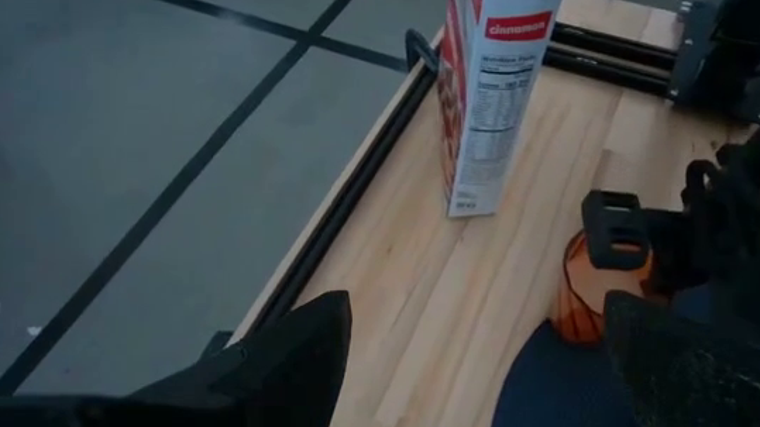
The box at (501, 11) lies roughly 10 in from the fingertips.
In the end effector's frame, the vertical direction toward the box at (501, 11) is up.
